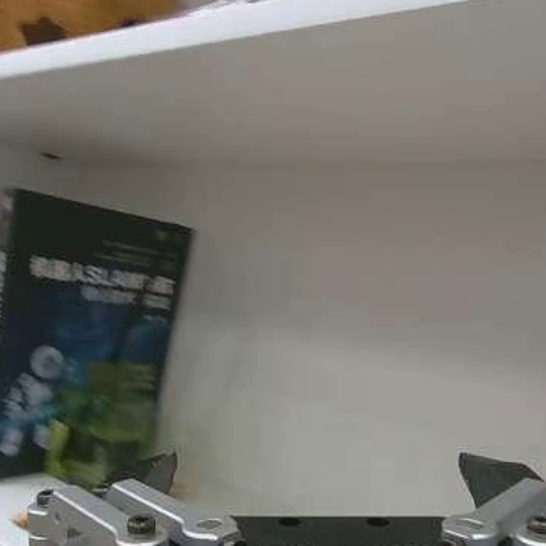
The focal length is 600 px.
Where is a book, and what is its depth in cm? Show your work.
Location: (86, 289)
Edges: (48, 470), (98, 208)
Span in pixels = √((98 − 48)² + (470 − 208)²) = 267 px
Real span ≈ 25.2 cm
Depth = focal length × real span ÷ span in pixels = 600 × 25.2 ÷ 267 = 56.6 cm
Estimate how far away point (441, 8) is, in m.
0.257
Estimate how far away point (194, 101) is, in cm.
42.5
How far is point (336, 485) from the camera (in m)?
0.541
